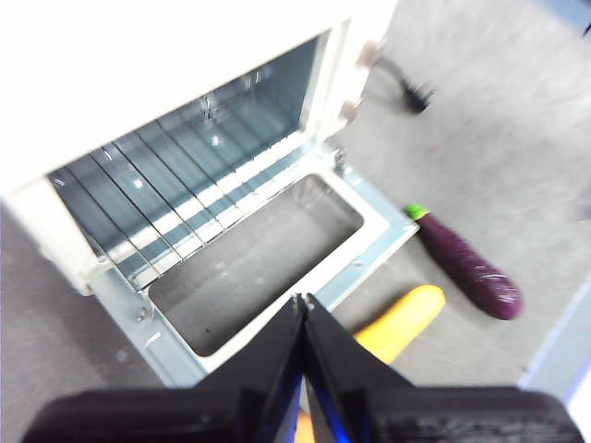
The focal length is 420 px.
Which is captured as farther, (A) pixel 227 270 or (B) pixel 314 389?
(A) pixel 227 270

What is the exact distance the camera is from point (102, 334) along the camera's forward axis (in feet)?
1.31

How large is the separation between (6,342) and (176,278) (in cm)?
15.9

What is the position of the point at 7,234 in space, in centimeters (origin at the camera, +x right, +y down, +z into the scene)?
(-30.3, 1.3, 43.3)

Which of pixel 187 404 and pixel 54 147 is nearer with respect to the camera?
pixel 187 404

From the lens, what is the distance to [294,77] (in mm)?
457

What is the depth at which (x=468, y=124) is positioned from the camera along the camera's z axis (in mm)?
619

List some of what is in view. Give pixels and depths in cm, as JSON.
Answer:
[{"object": "open oven door", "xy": [369, 249], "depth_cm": 43.7}]

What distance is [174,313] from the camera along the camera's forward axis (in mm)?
419

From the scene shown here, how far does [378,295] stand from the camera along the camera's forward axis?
18.13 inches

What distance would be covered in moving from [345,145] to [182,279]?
277 millimetres

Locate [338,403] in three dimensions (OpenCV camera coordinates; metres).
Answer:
(0.006, 0.031, 0.071)

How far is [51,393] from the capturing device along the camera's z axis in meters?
0.37

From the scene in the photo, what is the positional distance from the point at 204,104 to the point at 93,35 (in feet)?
0.97

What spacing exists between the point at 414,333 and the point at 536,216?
26.6 centimetres

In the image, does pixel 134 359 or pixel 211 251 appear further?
pixel 211 251

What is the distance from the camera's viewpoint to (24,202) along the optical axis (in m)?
0.26

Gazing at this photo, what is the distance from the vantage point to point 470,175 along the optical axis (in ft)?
1.86
